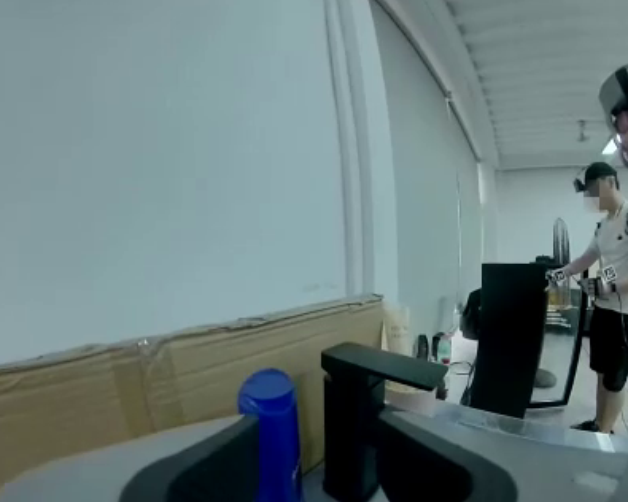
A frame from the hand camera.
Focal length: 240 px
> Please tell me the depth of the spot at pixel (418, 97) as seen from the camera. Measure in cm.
137.3cm.
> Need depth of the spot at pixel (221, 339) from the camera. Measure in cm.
17.6cm.
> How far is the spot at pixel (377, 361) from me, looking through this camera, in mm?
180mm.
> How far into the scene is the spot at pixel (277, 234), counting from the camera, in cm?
28.5cm.
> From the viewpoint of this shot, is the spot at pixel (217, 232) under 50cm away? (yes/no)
Yes.
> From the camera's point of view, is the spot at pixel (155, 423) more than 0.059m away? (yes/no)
Yes.
